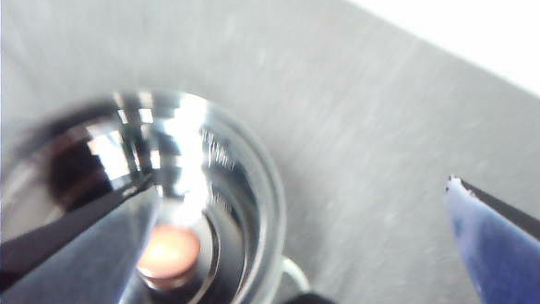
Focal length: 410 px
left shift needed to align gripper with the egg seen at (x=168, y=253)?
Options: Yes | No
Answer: Yes
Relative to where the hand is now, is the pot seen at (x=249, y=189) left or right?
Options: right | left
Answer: left
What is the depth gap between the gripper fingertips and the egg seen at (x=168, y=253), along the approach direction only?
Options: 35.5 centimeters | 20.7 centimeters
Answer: 20.7 centimeters
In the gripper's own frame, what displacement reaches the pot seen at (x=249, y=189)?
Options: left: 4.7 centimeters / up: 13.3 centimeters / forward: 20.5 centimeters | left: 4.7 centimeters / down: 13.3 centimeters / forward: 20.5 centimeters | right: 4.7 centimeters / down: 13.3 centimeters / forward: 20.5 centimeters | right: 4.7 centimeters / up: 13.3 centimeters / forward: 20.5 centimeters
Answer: left: 4.7 centimeters / down: 13.3 centimeters / forward: 20.5 centimeters
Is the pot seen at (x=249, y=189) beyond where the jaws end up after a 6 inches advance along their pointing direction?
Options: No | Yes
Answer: Yes
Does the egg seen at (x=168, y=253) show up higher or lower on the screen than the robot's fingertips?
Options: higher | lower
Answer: lower
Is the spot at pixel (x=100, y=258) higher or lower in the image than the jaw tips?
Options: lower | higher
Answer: lower
